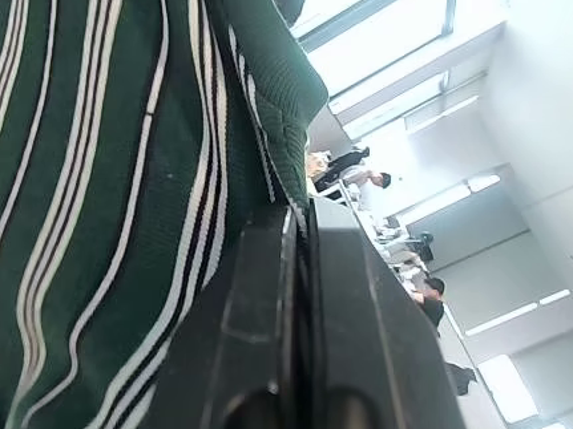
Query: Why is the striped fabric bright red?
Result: It isn't red; it's dark green.
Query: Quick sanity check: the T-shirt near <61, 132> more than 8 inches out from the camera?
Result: no
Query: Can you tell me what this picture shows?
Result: A black gripper is up against dark green striped fabric in a bright white room, with people in the background and the whole view tilted.
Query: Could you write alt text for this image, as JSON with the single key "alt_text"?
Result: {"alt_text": "Tilted close-up of a black gripper against green fabric with pale stripes, with people in a bright white room behind."}
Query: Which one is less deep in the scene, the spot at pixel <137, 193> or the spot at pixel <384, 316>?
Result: the spot at pixel <384, 316>
